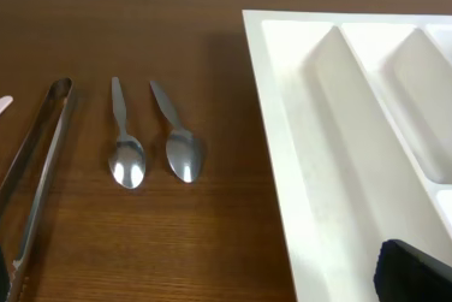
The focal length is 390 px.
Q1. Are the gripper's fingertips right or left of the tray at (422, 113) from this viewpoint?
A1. left

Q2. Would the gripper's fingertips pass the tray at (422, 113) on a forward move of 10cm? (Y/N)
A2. N

